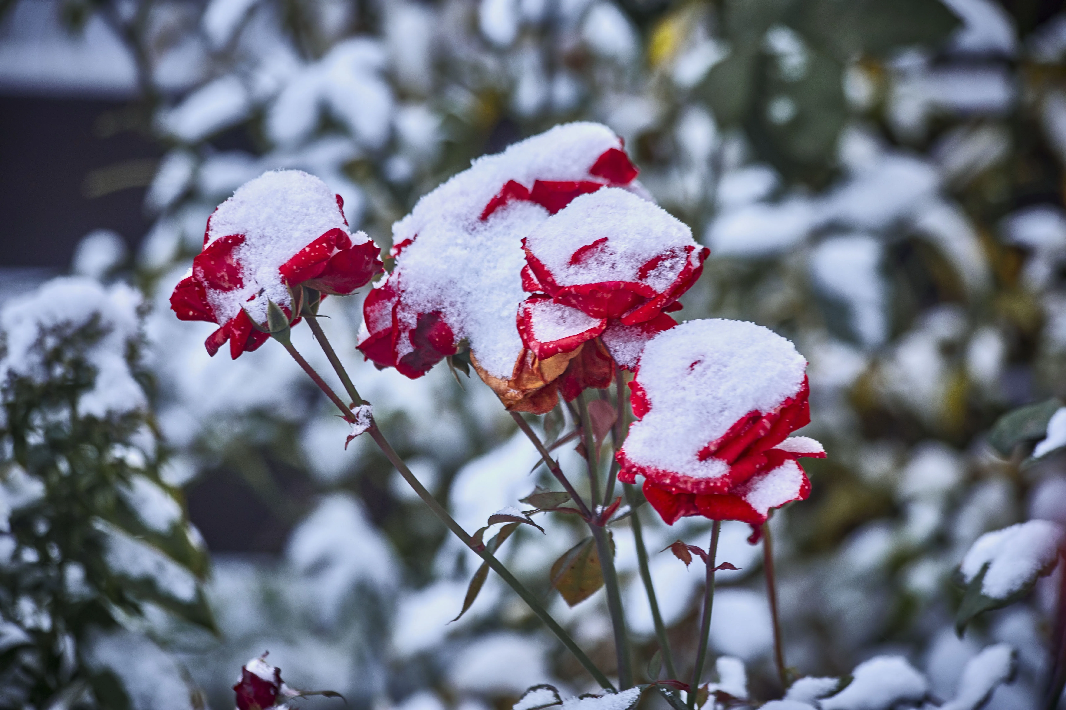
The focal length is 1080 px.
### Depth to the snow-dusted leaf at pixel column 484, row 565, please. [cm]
35.6

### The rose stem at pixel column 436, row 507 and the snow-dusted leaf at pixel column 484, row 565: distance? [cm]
2.5

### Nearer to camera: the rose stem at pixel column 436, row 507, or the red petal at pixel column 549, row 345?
red petal

